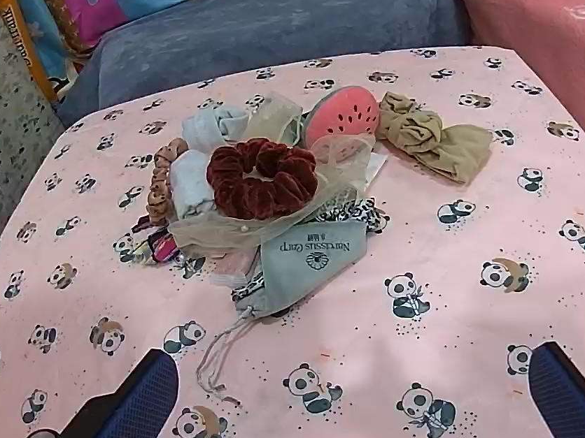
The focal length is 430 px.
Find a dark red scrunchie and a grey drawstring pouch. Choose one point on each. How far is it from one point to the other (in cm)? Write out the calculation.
Dark red scrunchie: at (287, 183), depth: about 30.1 cm
Grey drawstring pouch: at (307, 256), depth: about 29.4 cm
Difference across the image: about 5.3 cm
Depth difference = 30.1 - 29.4 = 0.7 cm
Straight-line distance = sqrt(difference across the image^2 + depth difference^2) = sqrt(5.3^2 + 0.7^2) = 5.3 cm
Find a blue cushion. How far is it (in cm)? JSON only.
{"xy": [346, 6], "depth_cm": 74.3}
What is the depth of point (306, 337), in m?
0.276
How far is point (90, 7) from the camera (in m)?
0.752
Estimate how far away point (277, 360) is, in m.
0.267
